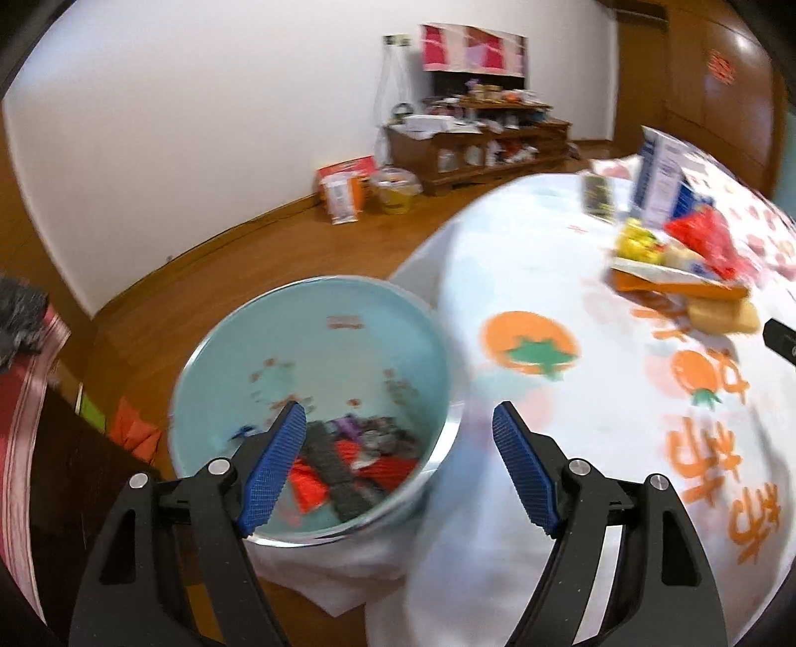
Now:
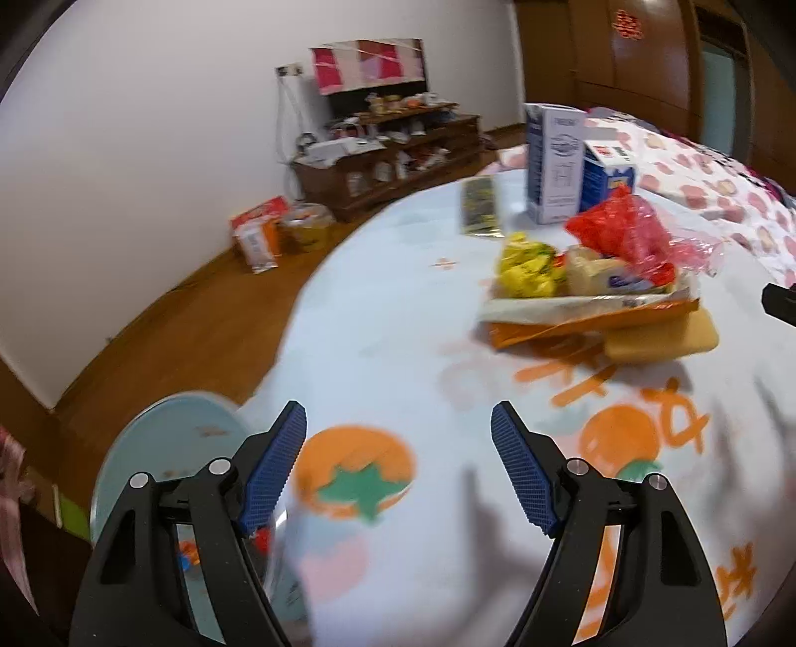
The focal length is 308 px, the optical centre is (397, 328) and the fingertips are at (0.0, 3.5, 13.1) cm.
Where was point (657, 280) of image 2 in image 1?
[724, 276]
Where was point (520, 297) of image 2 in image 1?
[636, 260]
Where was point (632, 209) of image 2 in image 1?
[714, 222]
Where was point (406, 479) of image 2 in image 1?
[574, 355]
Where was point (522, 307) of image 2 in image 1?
[638, 266]
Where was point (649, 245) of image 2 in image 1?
[722, 250]
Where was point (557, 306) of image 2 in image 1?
[661, 271]
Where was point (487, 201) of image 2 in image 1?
[603, 194]
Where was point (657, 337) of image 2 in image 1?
[722, 310]
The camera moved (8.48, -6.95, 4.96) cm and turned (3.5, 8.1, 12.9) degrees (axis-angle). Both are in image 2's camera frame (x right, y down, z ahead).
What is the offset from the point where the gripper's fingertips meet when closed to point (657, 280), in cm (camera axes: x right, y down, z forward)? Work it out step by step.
In image 1: (724, 276)
Lens distortion: too large to triangulate
Depth ≈ 15.0 cm
Right of the camera ≈ 17.5 cm
Down from the camera ≈ -3.2 cm
From the fingertips = (right, down, depth) − fingertips = (17.5, -3.2, 15.0) − (0.0, 3.5, 13.1) = (17.5, -6.7, 1.9) cm
If I closed now, would that point be between the fingertips? no
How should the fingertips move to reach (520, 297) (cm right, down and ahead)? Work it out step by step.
In image 1: (636, 260)
Lens distortion: too large to triangulate
Depth ≈ 20.2 cm
Right of the camera ≈ 8.5 cm
Down from the camera ≈ -2.1 cm
From the fingertips = (right, down, depth) − fingertips = (8.5, -2.1, 20.2) − (0.0, 3.5, 13.1) = (8.5, -5.6, 7.1) cm
If I closed now, would that point be between the fingertips? no
